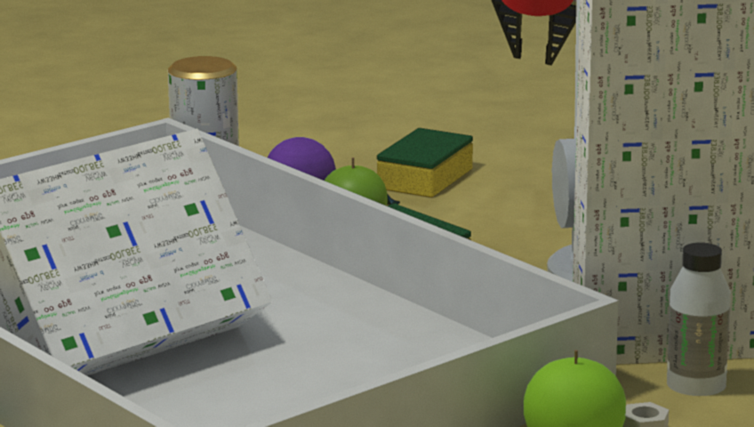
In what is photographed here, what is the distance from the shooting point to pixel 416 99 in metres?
2.546

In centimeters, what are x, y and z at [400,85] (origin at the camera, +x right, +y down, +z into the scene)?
(2.6, -14.1, 259.2)

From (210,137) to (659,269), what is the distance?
51.7cm

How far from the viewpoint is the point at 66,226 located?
1.836 m

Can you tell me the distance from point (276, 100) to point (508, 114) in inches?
9.98

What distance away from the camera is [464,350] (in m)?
1.730

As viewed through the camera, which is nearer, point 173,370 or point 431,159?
point 173,370

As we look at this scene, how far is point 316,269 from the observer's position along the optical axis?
2077 mm

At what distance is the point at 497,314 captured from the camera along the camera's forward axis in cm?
192.0

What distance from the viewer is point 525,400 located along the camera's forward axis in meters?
1.725

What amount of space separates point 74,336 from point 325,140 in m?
0.664

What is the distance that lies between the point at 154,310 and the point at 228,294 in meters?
0.071

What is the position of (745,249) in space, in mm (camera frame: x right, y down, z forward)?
(292, 29, 1863)

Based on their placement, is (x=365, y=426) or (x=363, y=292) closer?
(x=365, y=426)

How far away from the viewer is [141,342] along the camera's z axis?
1831 millimetres

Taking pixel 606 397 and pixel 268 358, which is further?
pixel 268 358

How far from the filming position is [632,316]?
6.146 feet

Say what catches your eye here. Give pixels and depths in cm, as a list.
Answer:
- box (124, 254): 185.3 cm
- sponge (425, 162): 224.4 cm
